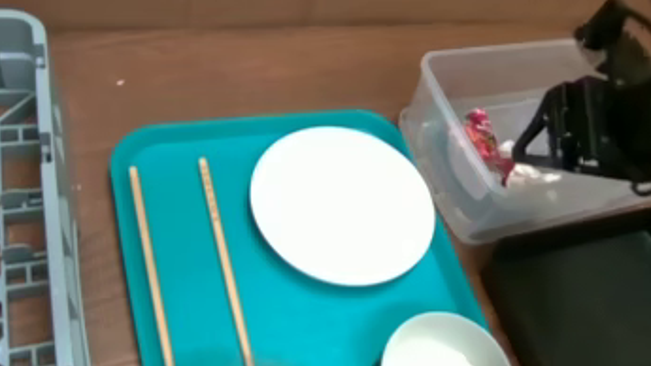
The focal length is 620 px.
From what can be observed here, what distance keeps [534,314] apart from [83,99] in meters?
0.50

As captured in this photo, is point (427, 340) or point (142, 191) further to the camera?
point (142, 191)

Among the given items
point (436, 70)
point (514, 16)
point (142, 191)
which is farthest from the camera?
point (514, 16)

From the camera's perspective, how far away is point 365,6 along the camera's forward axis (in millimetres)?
788

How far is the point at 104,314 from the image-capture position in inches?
20.55

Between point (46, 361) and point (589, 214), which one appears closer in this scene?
point (46, 361)

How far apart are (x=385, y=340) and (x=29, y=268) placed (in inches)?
11.84

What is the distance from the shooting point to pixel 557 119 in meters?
0.45

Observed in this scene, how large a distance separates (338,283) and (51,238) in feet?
0.78

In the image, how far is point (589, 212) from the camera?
67.9 cm

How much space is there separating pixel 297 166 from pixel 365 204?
7.9cm

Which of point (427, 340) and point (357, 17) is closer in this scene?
point (427, 340)

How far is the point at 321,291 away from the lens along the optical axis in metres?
0.57

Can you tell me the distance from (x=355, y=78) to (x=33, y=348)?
449mm

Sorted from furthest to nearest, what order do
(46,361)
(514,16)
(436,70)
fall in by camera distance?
(514,16) → (436,70) → (46,361)

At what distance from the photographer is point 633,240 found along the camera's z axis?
27.15 inches

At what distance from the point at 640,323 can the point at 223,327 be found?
436 mm

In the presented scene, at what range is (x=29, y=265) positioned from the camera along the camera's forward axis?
0.52 meters

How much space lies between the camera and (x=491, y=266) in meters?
0.60

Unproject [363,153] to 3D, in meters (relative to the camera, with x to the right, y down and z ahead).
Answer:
(0.043, -0.031, 0.662)

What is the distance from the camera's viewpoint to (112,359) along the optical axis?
0.50 m

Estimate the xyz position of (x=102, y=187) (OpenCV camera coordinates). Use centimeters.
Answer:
(-20.1, 0.5, 59.2)

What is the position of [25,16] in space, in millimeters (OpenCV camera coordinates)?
(-248, -139, 555)
